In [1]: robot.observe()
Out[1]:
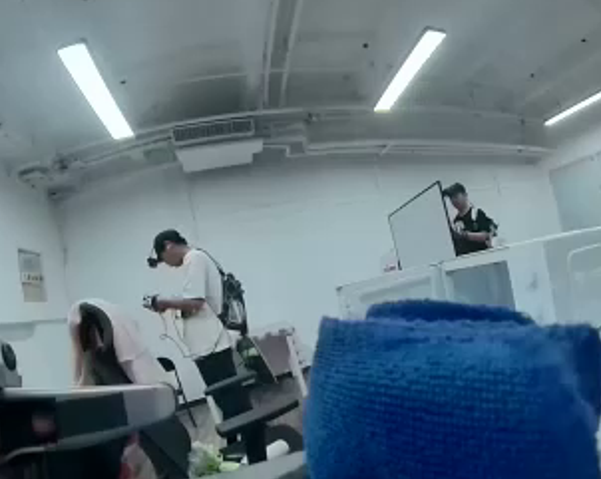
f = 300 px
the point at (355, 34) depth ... 3.32 metres
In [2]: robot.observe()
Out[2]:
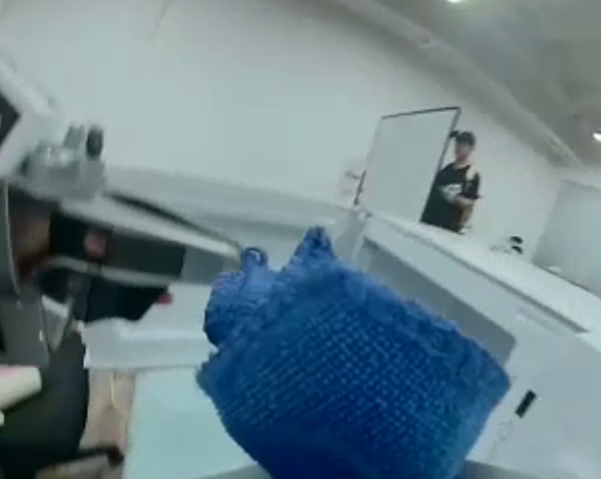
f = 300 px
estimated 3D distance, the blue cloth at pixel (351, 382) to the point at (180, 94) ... 3.69 metres
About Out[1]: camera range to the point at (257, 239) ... 4.17 metres
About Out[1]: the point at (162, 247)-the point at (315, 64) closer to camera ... the point at (162, 247)
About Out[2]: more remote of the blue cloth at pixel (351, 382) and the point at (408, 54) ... the point at (408, 54)
